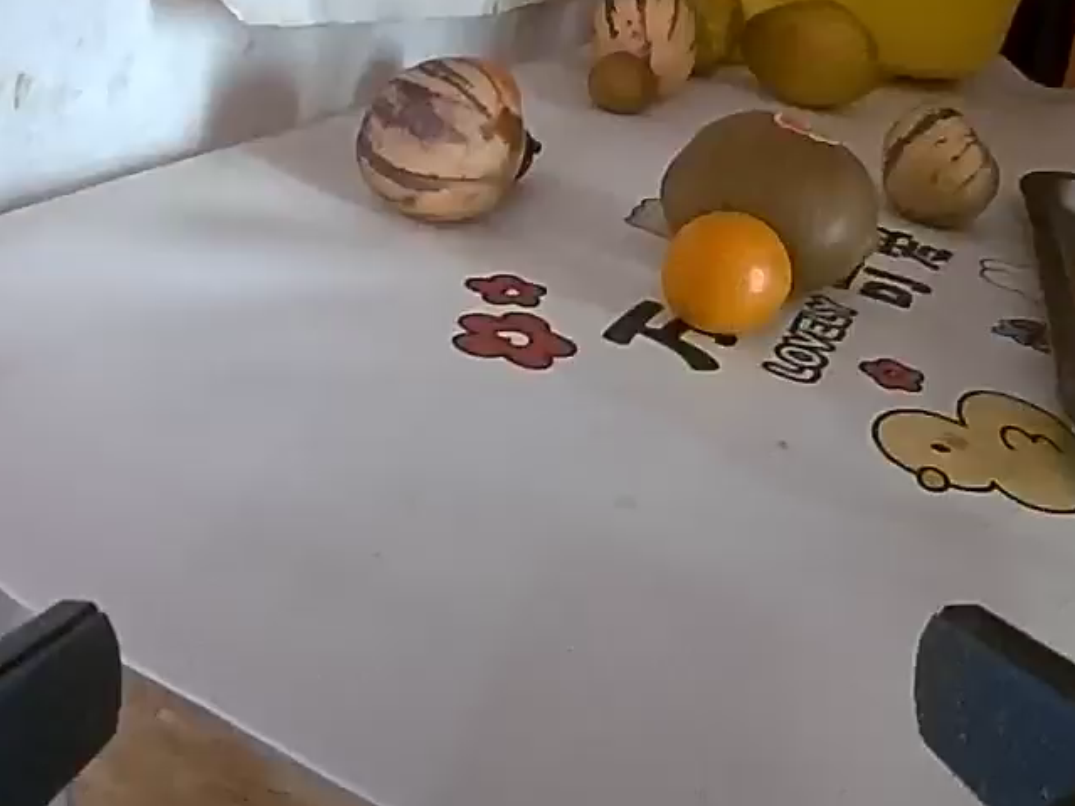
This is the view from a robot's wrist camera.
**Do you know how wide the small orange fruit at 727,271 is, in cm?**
3.6 centimetres

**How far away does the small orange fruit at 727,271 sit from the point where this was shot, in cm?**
32.8 centimetres

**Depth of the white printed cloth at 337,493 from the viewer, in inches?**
9.5 inches

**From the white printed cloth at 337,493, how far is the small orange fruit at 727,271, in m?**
0.134 metres

